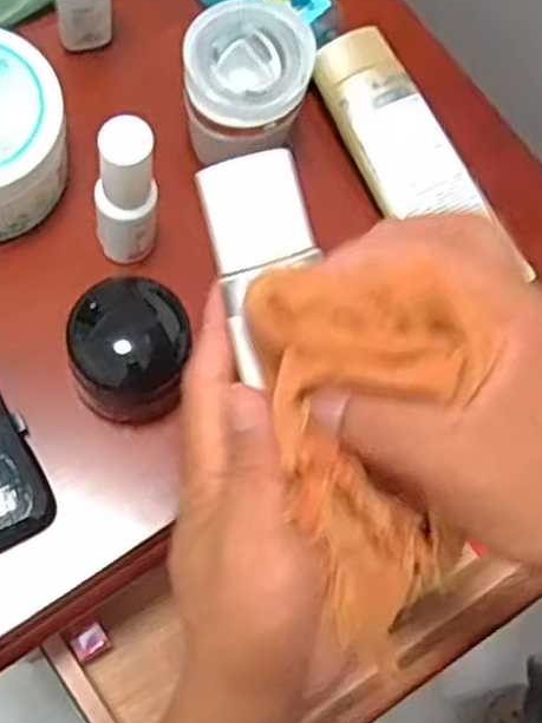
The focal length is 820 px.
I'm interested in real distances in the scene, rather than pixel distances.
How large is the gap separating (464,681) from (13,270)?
689mm

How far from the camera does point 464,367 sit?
0.28 meters

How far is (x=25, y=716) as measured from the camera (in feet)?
2.79

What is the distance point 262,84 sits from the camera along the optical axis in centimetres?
45.4

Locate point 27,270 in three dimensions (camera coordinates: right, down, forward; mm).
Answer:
(-139, -52, 460)

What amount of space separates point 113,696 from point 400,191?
1.216ft

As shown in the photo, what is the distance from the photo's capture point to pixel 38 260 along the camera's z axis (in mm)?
463

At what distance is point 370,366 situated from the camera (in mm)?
284

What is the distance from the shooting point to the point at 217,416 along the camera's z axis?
1.046 ft

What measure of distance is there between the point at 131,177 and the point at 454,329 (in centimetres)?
19.6

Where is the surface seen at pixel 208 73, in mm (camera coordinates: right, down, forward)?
(-34, -145, 437)

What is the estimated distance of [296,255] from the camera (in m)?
0.32

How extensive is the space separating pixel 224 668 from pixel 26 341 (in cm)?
24.4

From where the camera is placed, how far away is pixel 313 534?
297 mm

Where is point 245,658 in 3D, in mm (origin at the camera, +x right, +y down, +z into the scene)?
(-9, 105, 281)

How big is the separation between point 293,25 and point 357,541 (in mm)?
274

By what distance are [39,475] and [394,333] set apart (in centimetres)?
20.7

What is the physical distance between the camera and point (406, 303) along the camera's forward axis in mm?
285
